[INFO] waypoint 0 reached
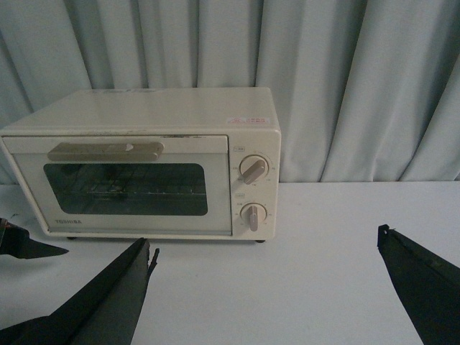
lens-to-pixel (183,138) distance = 33.4 cm
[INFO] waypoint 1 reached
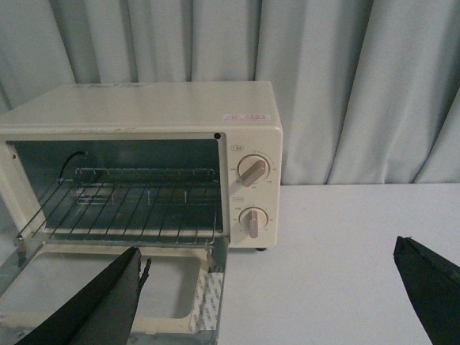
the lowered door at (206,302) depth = 32.7 cm
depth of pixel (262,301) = 36.8 cm
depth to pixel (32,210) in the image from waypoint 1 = 40.0 cm
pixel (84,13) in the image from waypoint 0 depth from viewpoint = 44.6 cm
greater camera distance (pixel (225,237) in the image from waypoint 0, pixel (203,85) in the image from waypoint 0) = pixel (203,85) in the image from waypoint 0
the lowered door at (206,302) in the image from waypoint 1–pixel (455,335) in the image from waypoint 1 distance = 28.0 cm
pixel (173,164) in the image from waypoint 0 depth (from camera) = 34.9 cm
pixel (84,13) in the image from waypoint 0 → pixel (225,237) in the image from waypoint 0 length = 41.2 cm
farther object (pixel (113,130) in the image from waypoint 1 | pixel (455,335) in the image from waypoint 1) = pixel (113,130) in the image from waypoint 1
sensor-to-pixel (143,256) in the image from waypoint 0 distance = 9.4 cm
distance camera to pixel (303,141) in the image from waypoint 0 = 53.1 cm
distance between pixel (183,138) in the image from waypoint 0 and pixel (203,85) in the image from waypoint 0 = 19.4 cm
